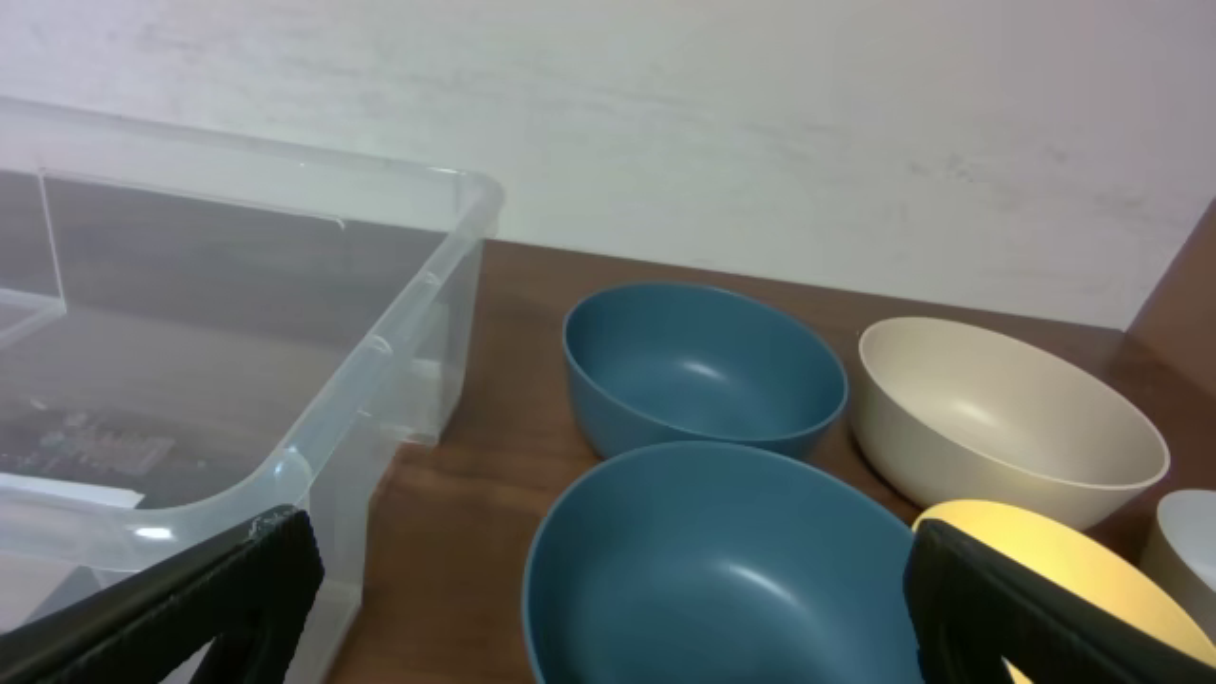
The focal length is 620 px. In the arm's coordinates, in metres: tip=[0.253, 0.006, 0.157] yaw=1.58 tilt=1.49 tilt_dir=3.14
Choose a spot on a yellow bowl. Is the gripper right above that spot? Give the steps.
Yellow bowl: at (1045, 544)
Where the gripper would land: below the image
Offset right in the image ≈ 0.226 m
Offset up in the image ≈ 0.143 m
Image right, in the arm's axes = (cos(yaw), sin(yaw)) = (cos(1.58), sin(1.58)) = (-0.009, 1.000)
Image up, in the arm's axes = (-sin(yaw), cos(yaw)) = (-1.000, -0.009)
Move = offset right * image right + offset up * image up = 0.226 * (-0.009, 1.000) + 0.143 * (-1.000, -0.009) = (-0.145, 0.225) m
Target = tip + move = (0.253, 0.006) + (-0.145, 0.225) = (0.108, 0.231) m
Length of the move = sqrt((-0.145)^2 + 0.225^2) = 0.268 m
Lined up (within 0.02 m)? 0.268 >= 0.02, so no
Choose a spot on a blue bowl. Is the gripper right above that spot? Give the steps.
Blue bowl: at (698, 367)
Where the gripper would land: below the image
Offset right in the image ≈ 0.081 m
Offset up in the image ≈ 0.309 m
Image right, in the arm's axes = (cos(yaw), sin(yaw)) = (cos(1.58), sin(1.58)) = (-0.009, 1.000)
Image up, in the arm's axes = (-sin(yaw), cos(yaw)) = (-1.000, -0.009)
Move = offset right * image right + offset up * image up = 0.081 * (-0.009, 1.000) + 0.309 * (-1.000, -0.009) = (-0.310, 0.078) m
Target = tip + move = (0.253, 0.006) + (-0.310, 0.078) = (-0.057, 0.084) m
Length of the move = sqrt((-0.310)^2 + 0.078^2) = 0.320 m
Lined up (within 0.02 m)? 0.320 >= 0.02, so no
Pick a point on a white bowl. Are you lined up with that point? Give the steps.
White bowl: at (990, 424)
Where the gripper would land: below the image
Offset right in the image ≈ 0.293 m
Offset up in the image ≈ 0.287 m
Image right, in the arm's axes = (cos(yaw), sin(yaw)) = (cos(1.58), sin(1.58)) = (-0.009, 1.000)
Image up, in the arm's axes = (-sin(yaw), cos(yaw)) = (-1.000, -0.009)
Move = offset right * image right + offset up * image up = 0.293 * (-0.009, 1.000) + 0.287 * (-1.000, -0.009) = (-0.290, 0.290) m
Target = tip + move = (0.253, 0.006) + (-0.290, 0.290) = (-0.037, 0.296) m
Length of the move = sqrt((-0.290)^2 + 0.290^2) = 0.410 m
Lined up (within 0.02 m)? 0.410 >= 0.02, so no
